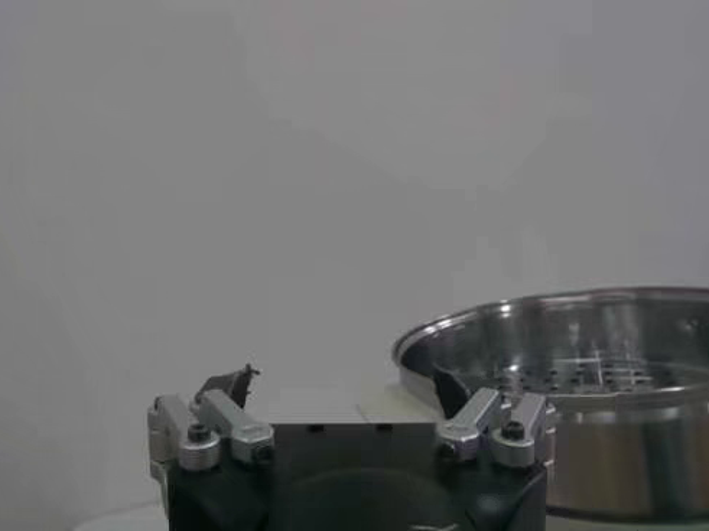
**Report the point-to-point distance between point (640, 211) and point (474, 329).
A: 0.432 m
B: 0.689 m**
A

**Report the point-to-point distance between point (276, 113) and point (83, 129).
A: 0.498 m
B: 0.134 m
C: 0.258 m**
C

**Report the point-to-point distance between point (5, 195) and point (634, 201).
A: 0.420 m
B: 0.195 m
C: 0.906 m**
C

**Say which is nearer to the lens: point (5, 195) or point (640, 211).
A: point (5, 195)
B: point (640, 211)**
A

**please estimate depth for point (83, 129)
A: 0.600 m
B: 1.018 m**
A

